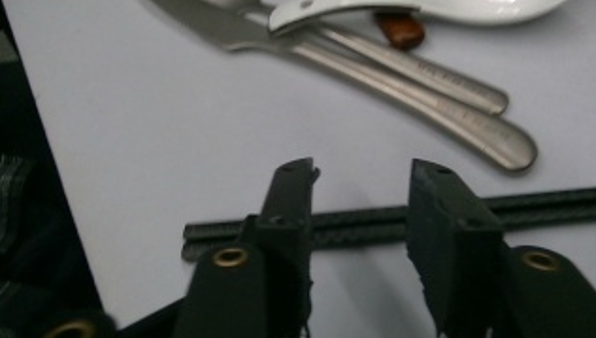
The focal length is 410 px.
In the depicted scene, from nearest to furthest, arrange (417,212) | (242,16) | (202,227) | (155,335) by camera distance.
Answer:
(155,335)
(417,212)
(202,227)
(242,16)

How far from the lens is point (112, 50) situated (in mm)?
213

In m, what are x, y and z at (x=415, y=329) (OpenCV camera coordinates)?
(0.034, 0.046, 0.116)

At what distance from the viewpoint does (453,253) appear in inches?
2.72

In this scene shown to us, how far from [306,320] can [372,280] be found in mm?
52

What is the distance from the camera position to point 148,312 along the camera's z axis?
0.127m

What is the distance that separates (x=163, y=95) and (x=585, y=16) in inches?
7.40

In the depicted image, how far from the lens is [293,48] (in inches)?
7.13

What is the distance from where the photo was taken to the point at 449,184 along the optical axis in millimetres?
85

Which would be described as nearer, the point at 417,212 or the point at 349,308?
the point at 417,212

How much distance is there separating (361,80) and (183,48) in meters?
0.092

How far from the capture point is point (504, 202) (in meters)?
0.129

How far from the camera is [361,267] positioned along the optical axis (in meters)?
0.129

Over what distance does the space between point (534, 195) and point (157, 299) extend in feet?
0.411

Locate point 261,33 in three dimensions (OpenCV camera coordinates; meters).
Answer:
(-0.017, -0.063, 0.190)

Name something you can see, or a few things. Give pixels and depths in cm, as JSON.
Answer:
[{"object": "black chopsticks", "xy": [581, 197], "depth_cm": 12.5}]

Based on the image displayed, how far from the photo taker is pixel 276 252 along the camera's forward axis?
0.074 metres

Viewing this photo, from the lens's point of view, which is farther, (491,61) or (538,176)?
(491,61)
